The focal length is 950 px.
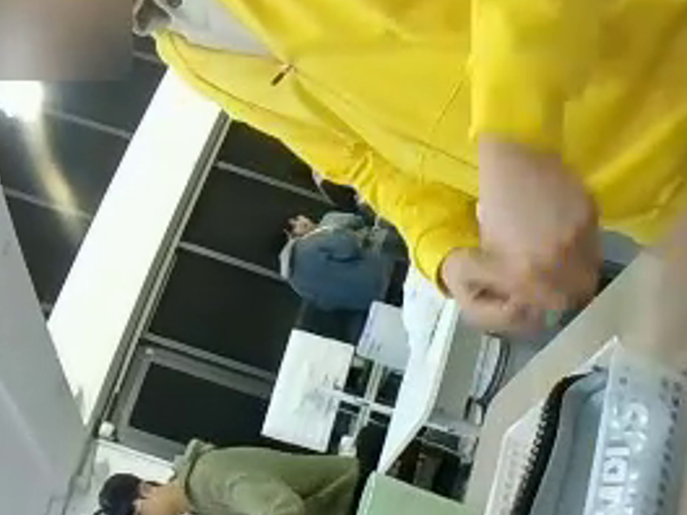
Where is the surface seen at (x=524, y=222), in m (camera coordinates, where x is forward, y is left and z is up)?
(0.690, -0.132, 0.027)

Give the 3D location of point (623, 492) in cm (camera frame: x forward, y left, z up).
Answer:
(69.1, -21.4, -17.9)

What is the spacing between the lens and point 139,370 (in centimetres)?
605.3

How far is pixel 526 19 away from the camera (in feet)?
2.25

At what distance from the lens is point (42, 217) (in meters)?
5.62

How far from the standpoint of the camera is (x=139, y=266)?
5885mm

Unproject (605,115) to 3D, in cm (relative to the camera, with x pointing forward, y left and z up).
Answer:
(85.8, -24.0, 13.6)

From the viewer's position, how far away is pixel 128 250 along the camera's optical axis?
19.303 feet

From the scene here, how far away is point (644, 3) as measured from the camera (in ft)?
2.68

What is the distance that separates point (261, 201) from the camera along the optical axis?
5882 millimetres

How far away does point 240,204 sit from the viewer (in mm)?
5889

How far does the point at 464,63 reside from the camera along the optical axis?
0.86 m
